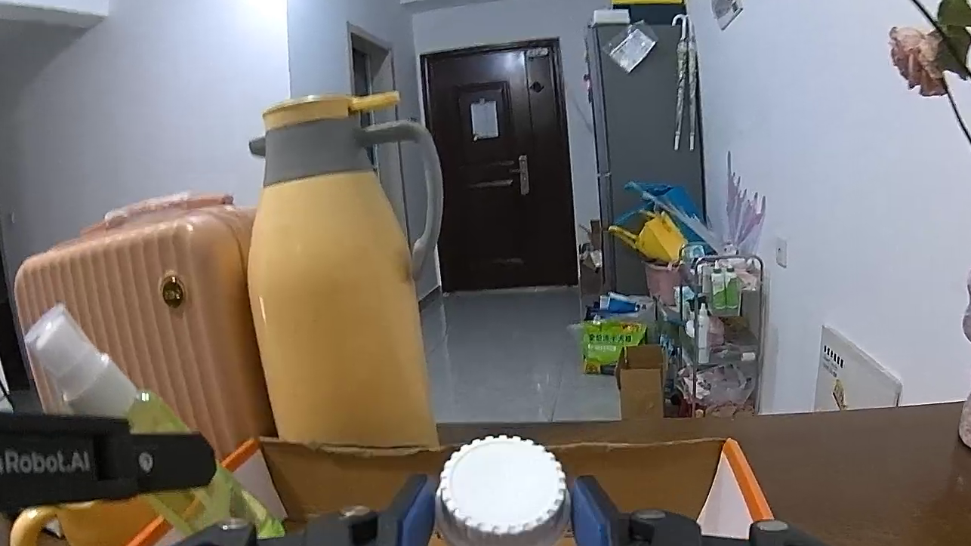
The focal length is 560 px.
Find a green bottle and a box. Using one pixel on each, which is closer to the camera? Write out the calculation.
Green bottle: pixel (87, 378), depth ≈ 13.9 cm
Box: pixel (642, 365), depth ≈ 211.8 cm
Compare the depths: 13.9 < 211.8
Answer: green bottle
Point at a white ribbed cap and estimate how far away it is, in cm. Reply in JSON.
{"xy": [503, 491], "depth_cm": 14.0}
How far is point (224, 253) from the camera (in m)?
0.414
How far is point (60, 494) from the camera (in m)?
0.083
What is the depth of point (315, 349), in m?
0.411
